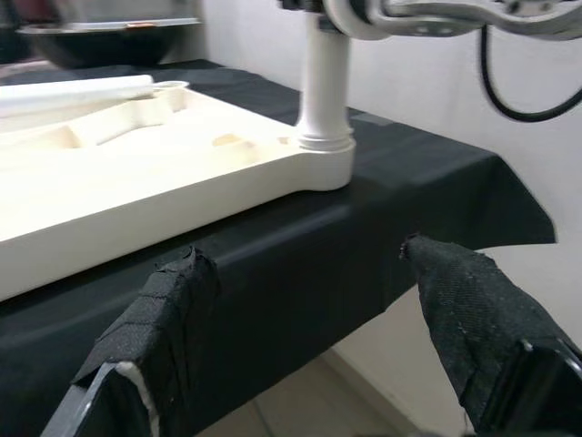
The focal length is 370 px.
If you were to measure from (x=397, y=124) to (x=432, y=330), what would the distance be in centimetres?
45.4

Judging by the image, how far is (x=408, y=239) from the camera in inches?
4.21

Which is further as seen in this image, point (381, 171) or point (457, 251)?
point (381, 171)

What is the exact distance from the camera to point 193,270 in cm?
8.7

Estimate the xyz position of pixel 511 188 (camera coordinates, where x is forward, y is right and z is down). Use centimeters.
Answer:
(41.4, 24.6, -3.4)

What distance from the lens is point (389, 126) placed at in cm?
49.2

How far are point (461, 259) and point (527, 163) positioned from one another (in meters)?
0.39

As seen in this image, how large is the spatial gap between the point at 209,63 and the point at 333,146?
0.73 meters

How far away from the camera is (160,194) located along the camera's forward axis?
0.24 m

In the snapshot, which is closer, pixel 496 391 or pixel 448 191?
pixel 496 391

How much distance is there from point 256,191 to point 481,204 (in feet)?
0.92

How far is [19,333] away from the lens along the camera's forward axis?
189 millimetres

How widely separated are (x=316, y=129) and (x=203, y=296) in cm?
24.1

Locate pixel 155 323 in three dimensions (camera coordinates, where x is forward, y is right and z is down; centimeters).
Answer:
(6.7, -2.6, 1.9)

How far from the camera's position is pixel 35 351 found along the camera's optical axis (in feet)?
0.61

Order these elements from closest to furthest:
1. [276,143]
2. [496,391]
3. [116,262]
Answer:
1. [496,391]
2. [116,262]
3. [276,143]

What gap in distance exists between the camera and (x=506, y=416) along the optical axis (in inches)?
2.55

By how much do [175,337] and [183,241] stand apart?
0.19 meters

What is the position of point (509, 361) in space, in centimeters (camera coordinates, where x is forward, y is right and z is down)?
(6.2, 3.7, 2.5)

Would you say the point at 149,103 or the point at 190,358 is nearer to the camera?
the point at 190,358

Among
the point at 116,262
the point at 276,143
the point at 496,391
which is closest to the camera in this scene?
the point at 496,391

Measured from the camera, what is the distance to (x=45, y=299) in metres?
0.21

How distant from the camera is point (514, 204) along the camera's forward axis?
41.9cm
